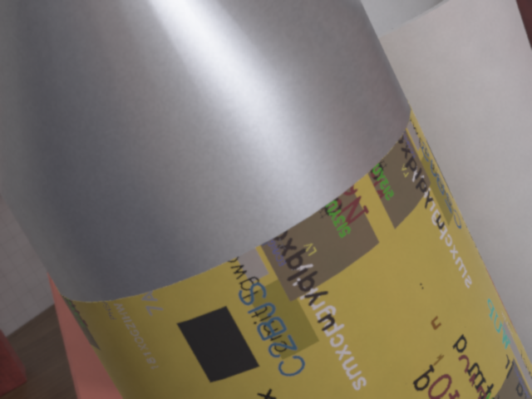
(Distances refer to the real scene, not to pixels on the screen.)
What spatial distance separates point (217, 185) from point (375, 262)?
0.029m

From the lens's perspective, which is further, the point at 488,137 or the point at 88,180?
the point at 488,137

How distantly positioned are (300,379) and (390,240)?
0.085 ft

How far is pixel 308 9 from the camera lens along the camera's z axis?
0.183m

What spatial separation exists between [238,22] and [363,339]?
0.052m

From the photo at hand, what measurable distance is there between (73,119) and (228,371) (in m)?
0.046

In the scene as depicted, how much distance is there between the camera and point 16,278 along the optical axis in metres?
3.012

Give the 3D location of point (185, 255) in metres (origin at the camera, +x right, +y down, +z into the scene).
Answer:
(-0.012, 0.008, 0.177)

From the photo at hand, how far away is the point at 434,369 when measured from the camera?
19.0 centimetres

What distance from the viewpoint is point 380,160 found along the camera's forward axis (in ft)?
0.608

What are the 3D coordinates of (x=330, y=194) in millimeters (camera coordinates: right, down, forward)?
(10, -1, 179)

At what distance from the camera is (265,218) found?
17.6 centimetres

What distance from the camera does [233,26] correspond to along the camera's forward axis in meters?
0.176

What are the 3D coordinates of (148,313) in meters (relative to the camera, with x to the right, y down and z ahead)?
(-0.018, 0.018, 0.183)

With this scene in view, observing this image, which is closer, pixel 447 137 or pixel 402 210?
pixel 402 210

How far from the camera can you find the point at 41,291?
3.047m

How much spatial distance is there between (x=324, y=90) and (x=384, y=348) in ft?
0.137

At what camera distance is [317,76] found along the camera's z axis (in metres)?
0.178

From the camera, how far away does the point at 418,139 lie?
19.7 cm

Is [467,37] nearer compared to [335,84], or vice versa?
[335,84]

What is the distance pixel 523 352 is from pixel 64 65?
9.8cm
